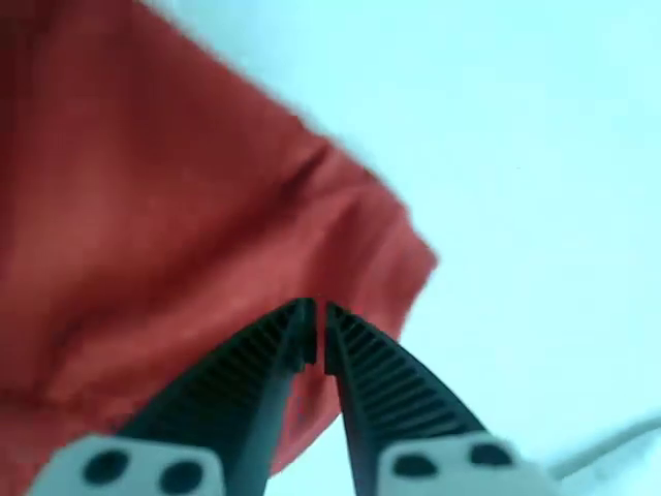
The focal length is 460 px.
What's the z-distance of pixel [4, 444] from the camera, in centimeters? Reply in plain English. Somewhere near 16.9 centimeters.
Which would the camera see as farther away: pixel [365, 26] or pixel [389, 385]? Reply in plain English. Pixel [365, 26] lies farther out.
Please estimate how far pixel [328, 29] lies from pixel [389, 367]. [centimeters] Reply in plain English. Roughly 13.3 centimeters in a straight line.
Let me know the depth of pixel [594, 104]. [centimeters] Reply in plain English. Depth: 20.1 centimeters.
